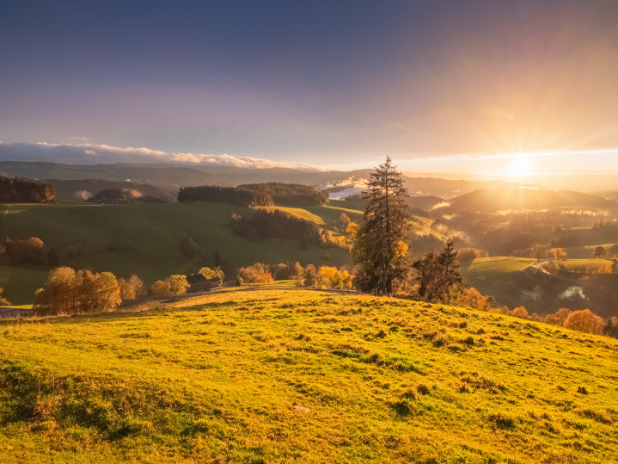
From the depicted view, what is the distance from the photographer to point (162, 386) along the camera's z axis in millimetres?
13486

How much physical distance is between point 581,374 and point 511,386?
6547mm

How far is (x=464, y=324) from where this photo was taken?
2590 centimetres

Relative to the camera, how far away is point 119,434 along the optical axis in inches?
447

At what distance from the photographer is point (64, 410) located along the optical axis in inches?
482

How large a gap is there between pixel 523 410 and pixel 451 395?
3042 mm

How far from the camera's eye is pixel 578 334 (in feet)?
88.7

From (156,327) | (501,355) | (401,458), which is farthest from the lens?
(156,327)

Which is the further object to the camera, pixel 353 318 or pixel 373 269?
pixel 373 269

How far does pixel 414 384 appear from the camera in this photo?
602 inches

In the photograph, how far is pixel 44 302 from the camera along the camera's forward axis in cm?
5776

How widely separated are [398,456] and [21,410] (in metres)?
13.6

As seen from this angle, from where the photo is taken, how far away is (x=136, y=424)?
11.6m

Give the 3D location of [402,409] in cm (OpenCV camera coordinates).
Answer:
(408, 767, 1320)

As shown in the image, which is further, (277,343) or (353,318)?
(353,318)

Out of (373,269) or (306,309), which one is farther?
(373,269)

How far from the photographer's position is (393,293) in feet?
161

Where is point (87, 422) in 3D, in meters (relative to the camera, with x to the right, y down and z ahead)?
(-7.86, 6.86, 11.76)

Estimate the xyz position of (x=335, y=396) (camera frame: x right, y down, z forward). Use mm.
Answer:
(1266, 7439, 13997)

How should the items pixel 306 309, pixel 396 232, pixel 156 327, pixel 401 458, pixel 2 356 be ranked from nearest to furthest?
pixel 401 458
pixel 2 356
pixel 156 327
pixel 306 309
pixel 396 232

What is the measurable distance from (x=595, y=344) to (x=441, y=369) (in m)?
17.6

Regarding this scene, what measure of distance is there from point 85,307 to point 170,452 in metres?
51.9

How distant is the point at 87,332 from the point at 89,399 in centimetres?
1141
